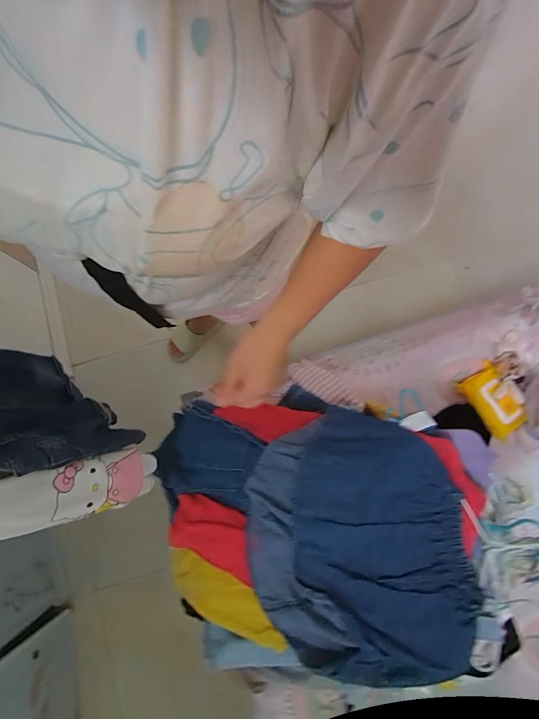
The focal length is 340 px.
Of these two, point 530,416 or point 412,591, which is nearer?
point 412,591

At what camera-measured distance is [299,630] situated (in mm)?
485

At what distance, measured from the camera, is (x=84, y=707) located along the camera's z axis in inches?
41.26

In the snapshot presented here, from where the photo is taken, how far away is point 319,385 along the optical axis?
2.633ft

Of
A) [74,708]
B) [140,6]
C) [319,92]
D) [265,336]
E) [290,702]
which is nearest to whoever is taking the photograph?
[140,6]

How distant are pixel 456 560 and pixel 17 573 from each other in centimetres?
118.4

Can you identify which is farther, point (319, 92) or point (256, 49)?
point (319, 92)

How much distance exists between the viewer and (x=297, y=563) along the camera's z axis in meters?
0.504

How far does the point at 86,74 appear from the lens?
175 millimetres

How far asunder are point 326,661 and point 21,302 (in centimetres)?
130.1

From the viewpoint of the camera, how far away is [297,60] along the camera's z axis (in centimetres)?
16.7

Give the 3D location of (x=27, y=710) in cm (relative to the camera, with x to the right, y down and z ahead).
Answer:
(-64.2, 93.5, 88.9)

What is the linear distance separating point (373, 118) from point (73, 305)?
1.403 m

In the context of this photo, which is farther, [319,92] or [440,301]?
[440,301]

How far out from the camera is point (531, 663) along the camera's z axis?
71.3 centimetres

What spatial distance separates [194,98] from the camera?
0.569ft

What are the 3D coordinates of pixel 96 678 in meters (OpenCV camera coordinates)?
(-0.561, 1.036, 1.085)

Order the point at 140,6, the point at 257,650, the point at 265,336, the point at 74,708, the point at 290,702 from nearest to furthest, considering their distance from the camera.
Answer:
1. the point at 140,6
2. the point at 265,336
3. the point at 257,650
4. the point at 290,702
5. the point at 74,708

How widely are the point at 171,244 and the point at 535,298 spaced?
0.912 metres

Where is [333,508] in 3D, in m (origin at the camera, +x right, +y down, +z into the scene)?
(0.097, 0.229, 0.515)

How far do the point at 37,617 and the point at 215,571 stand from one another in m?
0.823

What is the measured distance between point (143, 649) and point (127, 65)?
154.8 cm

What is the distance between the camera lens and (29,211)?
9.09 inches
